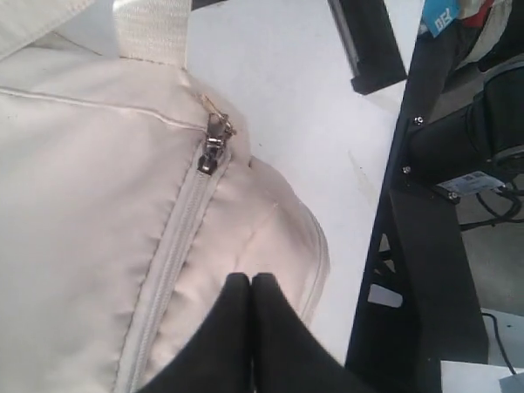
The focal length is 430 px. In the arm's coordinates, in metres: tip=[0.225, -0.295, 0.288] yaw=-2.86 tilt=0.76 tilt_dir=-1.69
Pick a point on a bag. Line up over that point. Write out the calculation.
Bag: at (114, 233)
Going straight down, the gripper lands at: (132, 325)
Gap right in the image ~ -0.027 m
Gap up in the image ~ 0.055 m
Image right, in the arm's axes = (cos(yaw), sin(yaw)) = (cos(-2.86), sin(-2.86)) = (-0.961, -0.278)
Image up, in the arm's axes = (-sin(yaw), cos(yaw)) = (0.278, -0.961)
Move = gap right * image right + gap up * image up = -0.027 * (-0.961, -0.278) + 0.055 * (0.278, -0.961) = (0.041, -0.045) m
New position = tip + move = (0.225, -0.295) + (0.041, -0.045) = (0.266, -0.340) m
Length of the move = sqrt(0.041**2 + (-0.045)**2) = 0.061 m
Already lined up (within 0.02 m)? 0.061 >= 0.02, so no
